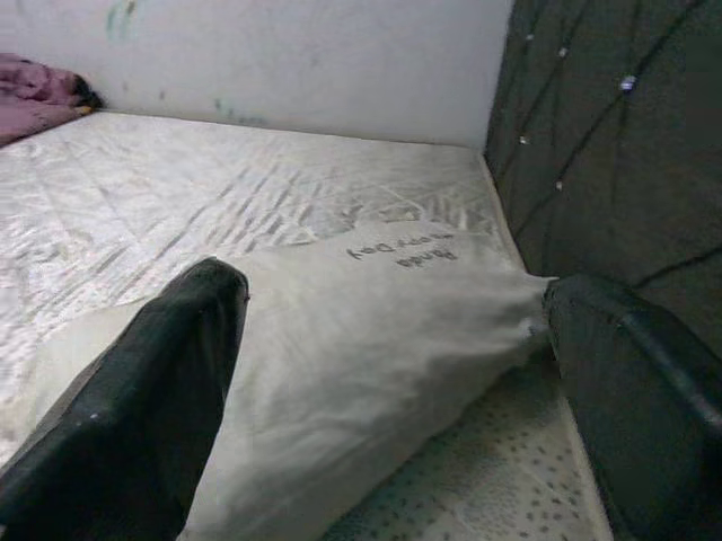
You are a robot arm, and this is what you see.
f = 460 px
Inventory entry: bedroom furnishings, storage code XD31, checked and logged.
Estimate the distance from the camera to the surface at (589, 380). (Unit: millimeters) Number only.

85

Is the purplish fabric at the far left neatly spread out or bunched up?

Bunched up

Taking 300 millimetres as the threshold, is the pillow at (373, 326) beyond it from the camera?

Yes.

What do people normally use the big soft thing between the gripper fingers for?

It is normally used to rest the head on while sleeping or lying down.

Of the two, the surface at (577, 205) and the surface at (402, 478), which one is farther back?

surface at (577, 205)

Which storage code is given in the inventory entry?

The storage code given is XD31.

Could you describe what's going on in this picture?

A white pillow with handwriting on it lies on a pale, patterned mattress, with two dark gripper fingers on either side of it. A dark, quilted-looking panel with shiny studs stands on the right, and a plain pale wall is behind. Some purplish fabric is bunched up at the far left.

